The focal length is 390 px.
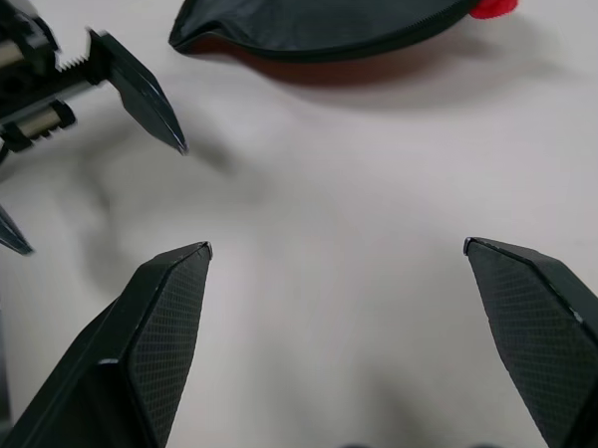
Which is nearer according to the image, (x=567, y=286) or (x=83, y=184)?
(x=567, y=286)

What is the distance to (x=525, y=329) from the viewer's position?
0.254 ft

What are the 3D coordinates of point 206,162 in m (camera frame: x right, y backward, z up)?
(-0.056, -0.236, 0.037)

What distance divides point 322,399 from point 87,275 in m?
0.135

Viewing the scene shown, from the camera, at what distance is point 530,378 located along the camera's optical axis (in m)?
0.075

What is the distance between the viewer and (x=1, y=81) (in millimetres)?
162

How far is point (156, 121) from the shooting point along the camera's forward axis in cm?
19.0

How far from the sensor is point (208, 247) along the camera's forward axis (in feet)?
0.345

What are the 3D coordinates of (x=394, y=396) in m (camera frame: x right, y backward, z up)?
(0.034, -0.140, -0.062)

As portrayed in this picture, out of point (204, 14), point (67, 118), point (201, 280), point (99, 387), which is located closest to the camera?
point (99, 387)

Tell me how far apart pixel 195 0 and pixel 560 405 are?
14.33 inches

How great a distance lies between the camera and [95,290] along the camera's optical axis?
0.194 m

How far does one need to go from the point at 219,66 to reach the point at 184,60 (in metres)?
0.035

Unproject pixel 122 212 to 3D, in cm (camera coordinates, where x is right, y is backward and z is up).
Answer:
(-10.0, -22.0, 0.6)

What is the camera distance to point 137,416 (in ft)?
0.206

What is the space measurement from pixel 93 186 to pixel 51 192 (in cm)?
2.7

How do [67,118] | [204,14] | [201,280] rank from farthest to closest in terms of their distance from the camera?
[204,14] → [67,118] → [201,280]

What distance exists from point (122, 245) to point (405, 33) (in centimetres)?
19.8

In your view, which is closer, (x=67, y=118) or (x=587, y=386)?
(x=587, y=386)

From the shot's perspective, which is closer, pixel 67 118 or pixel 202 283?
pixel 202 283

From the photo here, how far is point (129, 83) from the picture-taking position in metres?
0.187

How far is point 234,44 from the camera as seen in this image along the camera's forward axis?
0.931 ft

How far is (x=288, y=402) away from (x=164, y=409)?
0.271 ft
